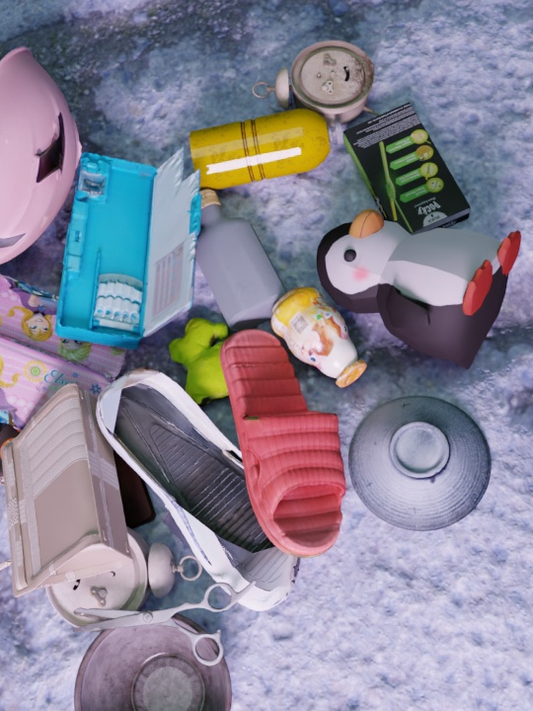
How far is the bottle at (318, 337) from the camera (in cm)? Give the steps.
Opposite edges: (280, 297), (359, 377)
Actual size parallel to the image plane ≈ 11.5 cm
Size in pixels = √((359 - 280)² + (377 - 297)²) = 112 px
Focal length ≈ 910 px
Depth = focal length · actual size / size in pixels = 910 · 11.5 / 112 = 93.4 cm
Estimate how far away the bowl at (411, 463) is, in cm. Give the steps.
Opposite edges: (348, 463), (491, 463)
Actual size parallel to the image plane ≈ 13.7 cm
Size in pixels = 491 - 348 = 143 px
Depth = focal length · actual size / size in pixels = 910 · 13.7 / 143 = 87.2 cm
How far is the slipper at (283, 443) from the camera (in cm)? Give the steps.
Opposite edges: (265, 331), (309, 557)
Actual size parallel to the image plane ≈ 22.4 cm
Size in pixels = √((309 - 265)² + (557 - 331)²) = 230 px
Depth = focal length · actual size / size in pixels = 910 · 22.4 / 230 = 88.6 cm
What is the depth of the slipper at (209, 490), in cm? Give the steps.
Opposite edges: (119, 378), (284, 600)
Actual size parallel to the image plane ≈ 27.1 cm
Size in pixels = √((284 - 119)² + (600 - 378)²) = 277 px
Depth = focal length · actual size / size in pixels = 910 · 27.1 / 277 = 89.0 cm
